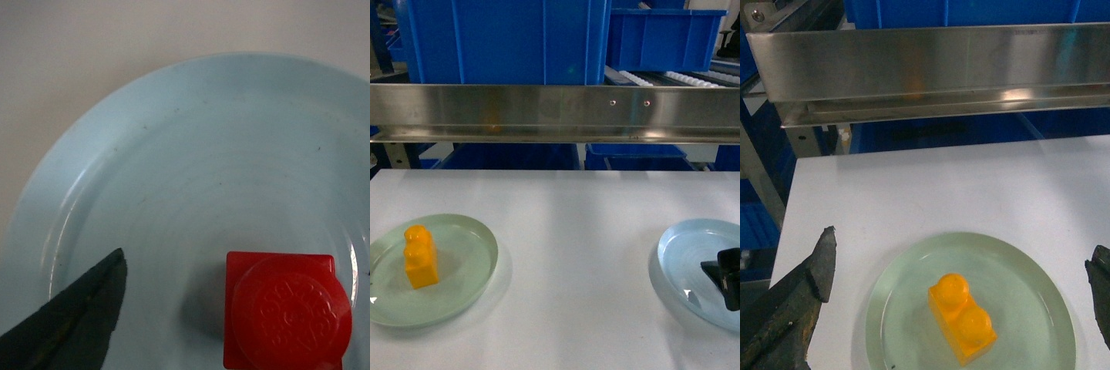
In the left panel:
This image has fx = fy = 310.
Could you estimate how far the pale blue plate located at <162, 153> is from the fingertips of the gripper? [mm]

roughly 66 mm

